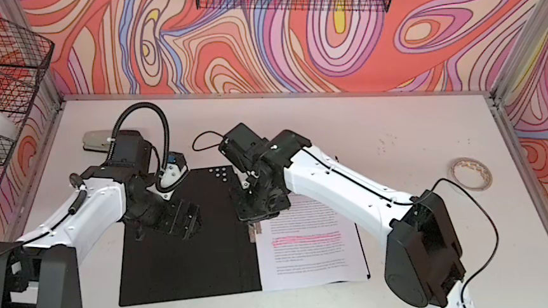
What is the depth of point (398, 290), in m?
0.610
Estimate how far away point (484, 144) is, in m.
1.146
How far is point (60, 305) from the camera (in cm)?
45.8
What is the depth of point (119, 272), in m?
0.919
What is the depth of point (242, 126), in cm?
77.2
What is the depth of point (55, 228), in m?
0.522
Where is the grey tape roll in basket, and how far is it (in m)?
(4, 126), 0.750 m
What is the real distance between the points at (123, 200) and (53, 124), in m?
0.694
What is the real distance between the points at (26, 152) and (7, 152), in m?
0.409
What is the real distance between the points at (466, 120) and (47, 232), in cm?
104.4
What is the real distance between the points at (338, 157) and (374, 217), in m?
0.528
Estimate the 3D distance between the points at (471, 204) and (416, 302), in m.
0.143
